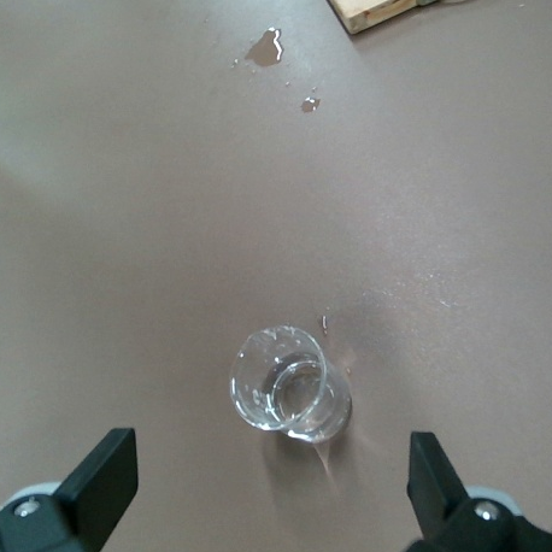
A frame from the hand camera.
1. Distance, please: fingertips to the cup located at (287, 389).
10.9 cm.
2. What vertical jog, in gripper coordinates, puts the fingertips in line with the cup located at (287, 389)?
Down: 2.1 cm.
